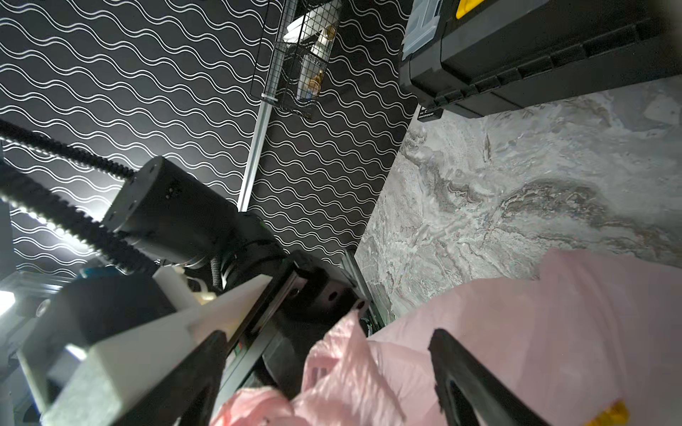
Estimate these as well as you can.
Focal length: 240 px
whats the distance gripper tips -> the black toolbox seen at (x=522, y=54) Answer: The gap is 13.1 inches.
